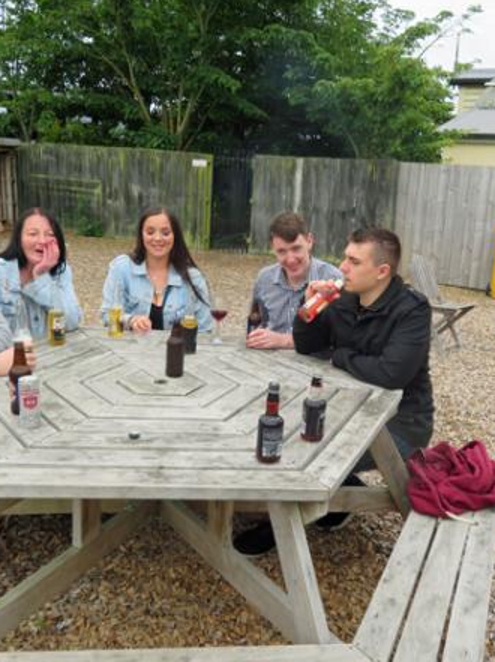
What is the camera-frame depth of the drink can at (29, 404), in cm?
211.7
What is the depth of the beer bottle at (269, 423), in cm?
200.4
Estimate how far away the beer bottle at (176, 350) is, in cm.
276.2
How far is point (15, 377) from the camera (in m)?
2.288
